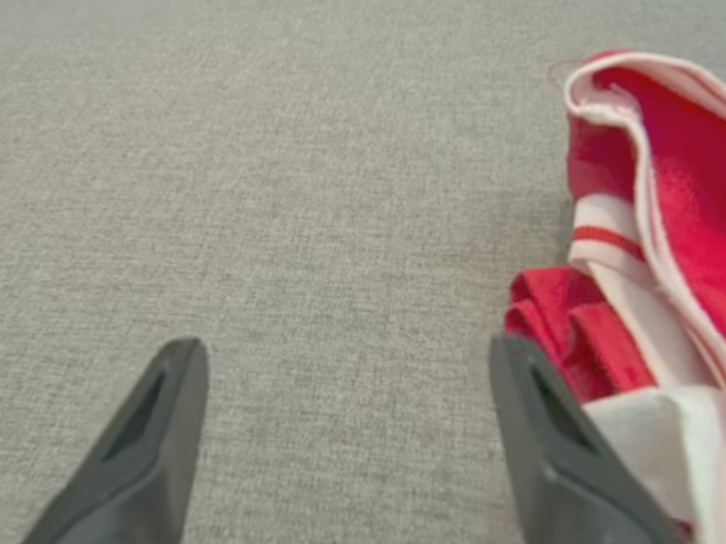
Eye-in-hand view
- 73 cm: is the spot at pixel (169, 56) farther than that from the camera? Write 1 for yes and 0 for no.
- 0
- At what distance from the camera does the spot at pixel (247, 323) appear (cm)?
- 18.1 cm.
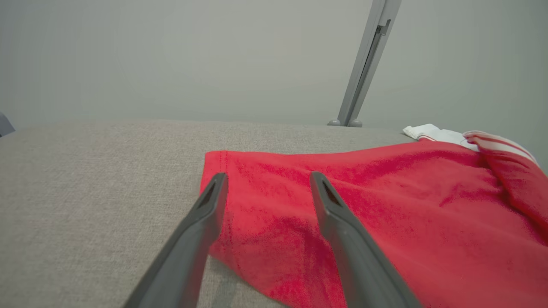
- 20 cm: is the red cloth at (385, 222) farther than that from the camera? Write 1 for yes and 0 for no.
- 0
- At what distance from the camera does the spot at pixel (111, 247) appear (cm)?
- 14.5 cm.
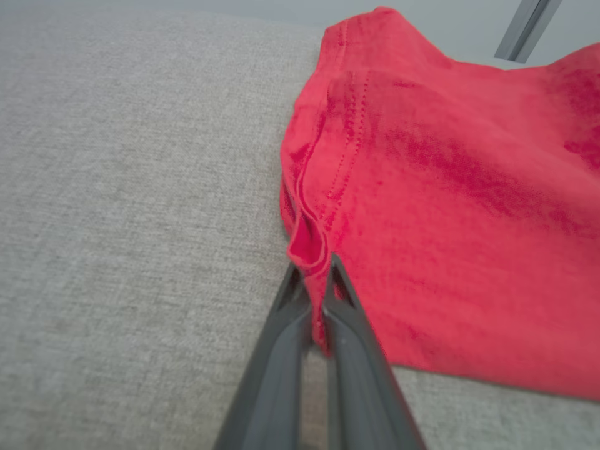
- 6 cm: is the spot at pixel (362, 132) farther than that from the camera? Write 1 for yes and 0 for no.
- 1
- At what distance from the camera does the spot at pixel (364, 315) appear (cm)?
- 7.5 cm.
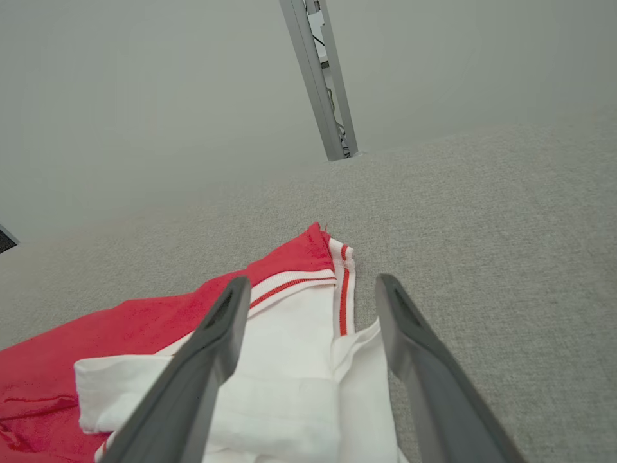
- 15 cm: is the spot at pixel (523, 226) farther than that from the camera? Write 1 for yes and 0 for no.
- 1
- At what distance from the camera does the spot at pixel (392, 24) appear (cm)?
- 52.3 cm.
